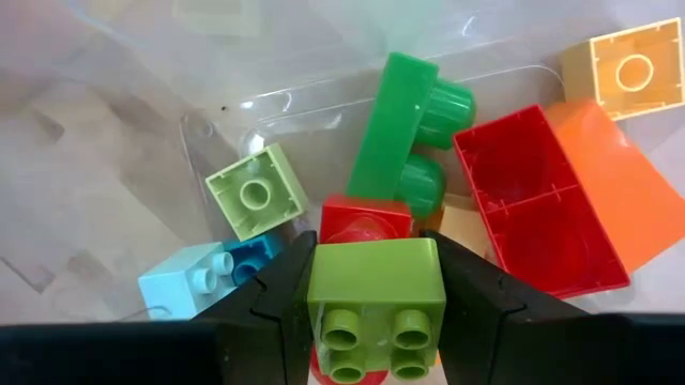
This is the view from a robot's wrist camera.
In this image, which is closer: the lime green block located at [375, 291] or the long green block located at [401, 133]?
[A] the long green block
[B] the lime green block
[B]
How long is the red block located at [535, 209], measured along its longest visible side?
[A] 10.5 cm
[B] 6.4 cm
[B]
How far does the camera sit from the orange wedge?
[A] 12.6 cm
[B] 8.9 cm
[A]
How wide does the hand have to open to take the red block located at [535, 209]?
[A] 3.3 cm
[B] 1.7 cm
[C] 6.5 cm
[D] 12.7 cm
[A]
